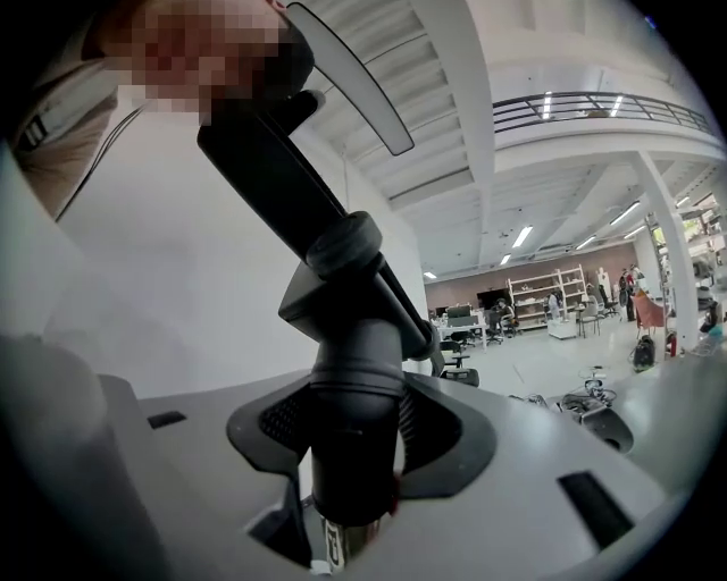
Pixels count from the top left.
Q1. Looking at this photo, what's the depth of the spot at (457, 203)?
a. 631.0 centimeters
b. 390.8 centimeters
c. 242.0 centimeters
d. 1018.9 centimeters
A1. c.

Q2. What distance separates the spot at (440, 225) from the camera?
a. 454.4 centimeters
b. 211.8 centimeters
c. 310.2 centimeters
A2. c.

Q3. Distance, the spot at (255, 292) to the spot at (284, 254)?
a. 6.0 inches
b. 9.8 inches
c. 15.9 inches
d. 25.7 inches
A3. b.

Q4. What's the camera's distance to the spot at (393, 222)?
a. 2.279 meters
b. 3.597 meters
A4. a.

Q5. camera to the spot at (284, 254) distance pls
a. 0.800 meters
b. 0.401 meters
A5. a.

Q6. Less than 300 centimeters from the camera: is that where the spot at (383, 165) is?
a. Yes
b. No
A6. a.

